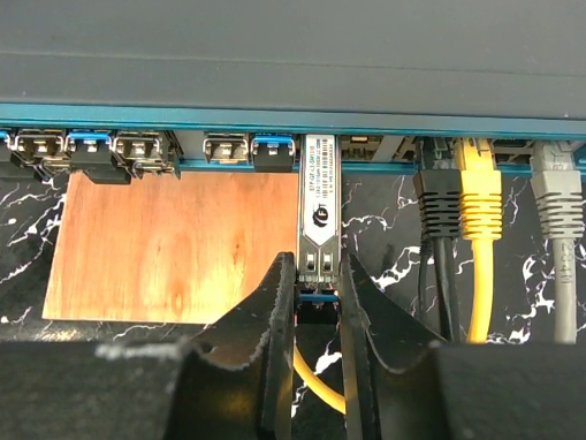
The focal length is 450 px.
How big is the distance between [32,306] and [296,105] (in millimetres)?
388

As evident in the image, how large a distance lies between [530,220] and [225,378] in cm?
50.6

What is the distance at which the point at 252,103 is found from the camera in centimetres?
13.3

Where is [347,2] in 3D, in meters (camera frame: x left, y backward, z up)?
(-0.018, -0.144, 0.071)

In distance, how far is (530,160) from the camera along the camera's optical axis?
152mm

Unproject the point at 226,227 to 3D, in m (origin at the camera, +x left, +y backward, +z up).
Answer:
(0.063, -0.439, -0.007)

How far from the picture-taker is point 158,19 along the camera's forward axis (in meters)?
0.140

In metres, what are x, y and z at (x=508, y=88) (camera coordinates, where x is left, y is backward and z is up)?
(-0.068, -0.137, 0.042)

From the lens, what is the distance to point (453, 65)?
0.139 metres

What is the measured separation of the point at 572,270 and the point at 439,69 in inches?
3.09

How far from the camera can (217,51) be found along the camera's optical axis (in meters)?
0.137

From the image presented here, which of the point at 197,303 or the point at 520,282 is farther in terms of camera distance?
the point at 520,282

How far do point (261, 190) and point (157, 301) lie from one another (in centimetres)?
14.1

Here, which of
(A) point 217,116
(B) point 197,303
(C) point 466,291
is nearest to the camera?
(A) point 217,116

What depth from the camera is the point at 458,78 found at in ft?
0.451

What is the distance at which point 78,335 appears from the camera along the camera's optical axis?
0.418 meters

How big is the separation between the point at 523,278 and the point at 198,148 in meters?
0.416

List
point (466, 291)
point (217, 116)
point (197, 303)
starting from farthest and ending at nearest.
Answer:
1. point (466, 291)
2. point (197, 303)
3. point (217, 116)

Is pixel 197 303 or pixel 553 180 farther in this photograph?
pixel 197 303

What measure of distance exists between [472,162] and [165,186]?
35.3 centimetres

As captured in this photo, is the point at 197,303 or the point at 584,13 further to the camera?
the point at 197,303

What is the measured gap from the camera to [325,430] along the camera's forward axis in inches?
16.10

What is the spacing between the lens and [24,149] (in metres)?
0.139
